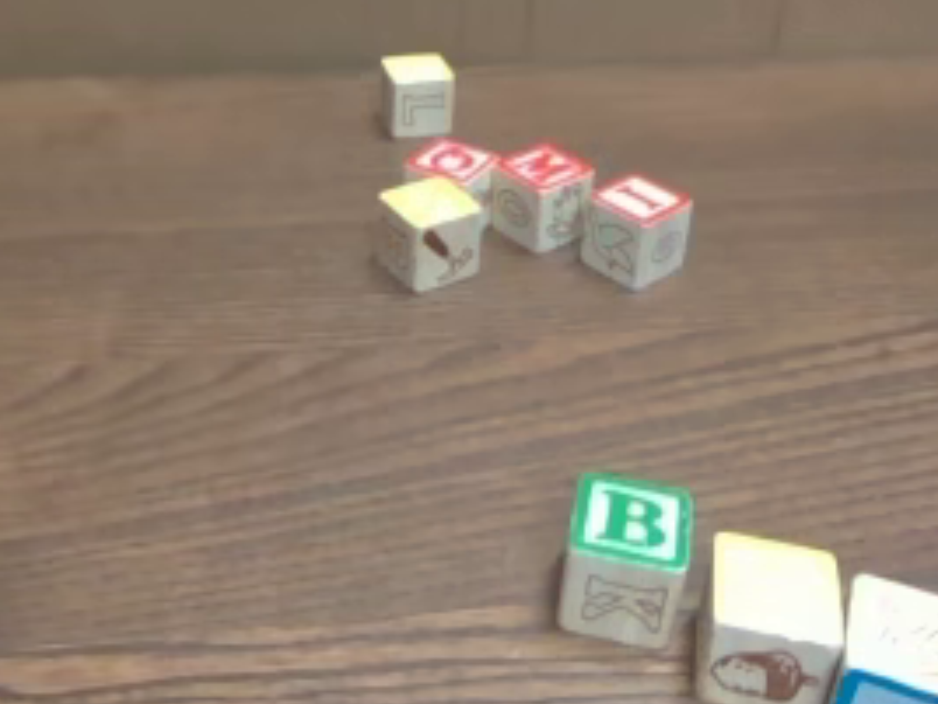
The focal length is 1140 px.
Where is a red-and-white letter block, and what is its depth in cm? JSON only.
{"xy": [642, 211], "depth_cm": 42.7}
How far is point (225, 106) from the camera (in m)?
0.571
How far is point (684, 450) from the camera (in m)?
0.358
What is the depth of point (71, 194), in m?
0.493
